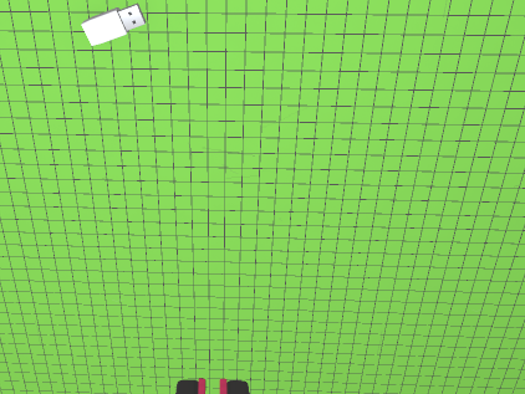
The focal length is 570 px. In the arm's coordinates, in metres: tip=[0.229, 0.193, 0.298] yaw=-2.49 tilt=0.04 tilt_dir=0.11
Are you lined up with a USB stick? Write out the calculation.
USB stick: at (112, 24)
Where the gripper would land: (229, 51)
Gap right in the picture ~ -0.068 m
Gap up in the picture ~ 0.018 m
Picture right, in the arm's axes = (cos(yaw), sin(yaw)) = (cos(-2.49), sin(-2.49)) = (-0.795, -0.606)
Picture up, in the arm's axes = (-sin(yaw), cos(yaw)) = (0.606, -0.795)
Move = gap right * picture right + gap up * picture up = -0.068 * (-0.795, -0.606) + 0.018 * (0.606, -0.795) = (0.065, 0.027) m
New position = tip + move = (0.229, 0.193) + (0.065, 0.027) = (0.294, 0.220) m
Length of the move = sqrt(0.065**2 + 0.027**2) = 0.070 m
Lined up (within 0.02 m)? 0.070 >= 0.02, so no
